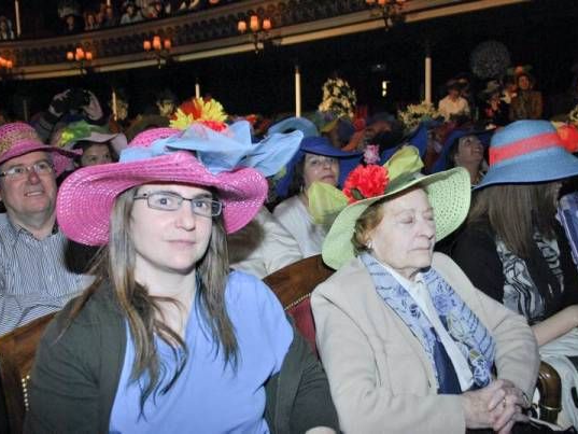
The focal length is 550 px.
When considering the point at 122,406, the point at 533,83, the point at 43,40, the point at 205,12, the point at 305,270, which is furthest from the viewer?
the point at 43,40

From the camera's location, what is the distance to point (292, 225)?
3636 mm

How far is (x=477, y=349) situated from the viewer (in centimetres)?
211

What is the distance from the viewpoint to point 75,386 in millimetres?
1419

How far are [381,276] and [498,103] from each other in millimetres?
8353

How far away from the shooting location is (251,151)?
5.33ft

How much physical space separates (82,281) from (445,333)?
167cm

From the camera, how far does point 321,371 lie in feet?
5.92

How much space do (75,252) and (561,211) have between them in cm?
261

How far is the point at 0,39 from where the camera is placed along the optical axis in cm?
1754

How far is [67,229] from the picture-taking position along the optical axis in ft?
5.68

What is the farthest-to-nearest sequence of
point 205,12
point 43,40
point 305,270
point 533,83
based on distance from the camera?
1. point 43,40
2. point 205,12
3. point 533,83
4. point 305,270

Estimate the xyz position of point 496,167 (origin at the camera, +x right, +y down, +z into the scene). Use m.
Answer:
(1.05, -0.25, 2.81)

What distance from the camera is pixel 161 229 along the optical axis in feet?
5.04

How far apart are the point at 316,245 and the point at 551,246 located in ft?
4.60

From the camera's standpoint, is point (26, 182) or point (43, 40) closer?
point (26, 182)

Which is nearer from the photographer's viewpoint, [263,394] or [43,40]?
[263,394]

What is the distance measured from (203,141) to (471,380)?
1.33m

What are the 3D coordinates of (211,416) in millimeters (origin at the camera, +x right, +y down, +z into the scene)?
(-222, 571, 1574)

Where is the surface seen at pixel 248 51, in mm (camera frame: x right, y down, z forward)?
(-994, -4022, 13340)

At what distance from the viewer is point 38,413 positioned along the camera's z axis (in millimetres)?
1395

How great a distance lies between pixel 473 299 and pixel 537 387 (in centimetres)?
44

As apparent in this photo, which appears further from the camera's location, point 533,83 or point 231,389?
point 533,83
